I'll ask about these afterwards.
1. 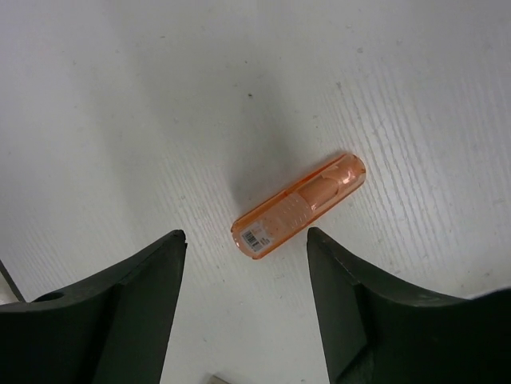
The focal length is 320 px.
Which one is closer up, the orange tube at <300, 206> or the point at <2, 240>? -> The orange tube at <300, 206>.
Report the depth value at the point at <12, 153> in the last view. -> Approx. 205 mm.
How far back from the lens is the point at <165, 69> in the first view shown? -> Approx. 179 mm.
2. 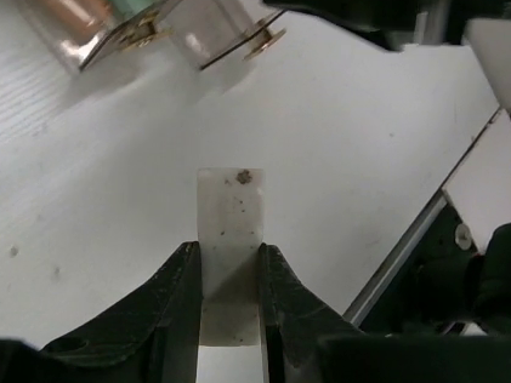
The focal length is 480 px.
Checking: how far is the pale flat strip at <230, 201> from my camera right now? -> Approx. 143 mm.
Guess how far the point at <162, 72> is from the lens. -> Approx. 346 mm.
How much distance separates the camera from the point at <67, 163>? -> Approx. 296 mm.
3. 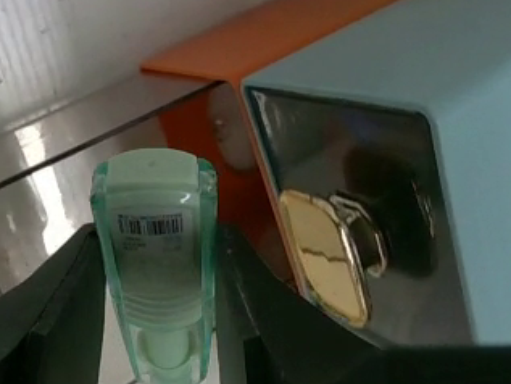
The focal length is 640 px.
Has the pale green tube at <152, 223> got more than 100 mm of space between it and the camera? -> Yes.
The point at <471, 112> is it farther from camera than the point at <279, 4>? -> No.
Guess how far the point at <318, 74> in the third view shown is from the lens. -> Approx. 166 mm.
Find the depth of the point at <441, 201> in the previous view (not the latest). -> Approx. 522 mm.
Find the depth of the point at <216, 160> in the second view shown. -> Approx. 361 mm.
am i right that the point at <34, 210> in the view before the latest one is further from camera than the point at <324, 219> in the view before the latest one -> No.
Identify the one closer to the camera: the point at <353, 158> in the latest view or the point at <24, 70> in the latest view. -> The point at <353, 158> in the latest view.
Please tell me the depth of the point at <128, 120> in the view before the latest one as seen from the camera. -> Approx. 324 mm.
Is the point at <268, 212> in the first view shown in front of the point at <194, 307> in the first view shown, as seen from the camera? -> Yes.
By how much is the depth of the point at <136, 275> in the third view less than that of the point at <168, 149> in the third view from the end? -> 51 mm.
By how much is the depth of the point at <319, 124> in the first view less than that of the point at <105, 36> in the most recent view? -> 60 mm.
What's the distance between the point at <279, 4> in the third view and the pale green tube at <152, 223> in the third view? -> Approx. 158 mm.
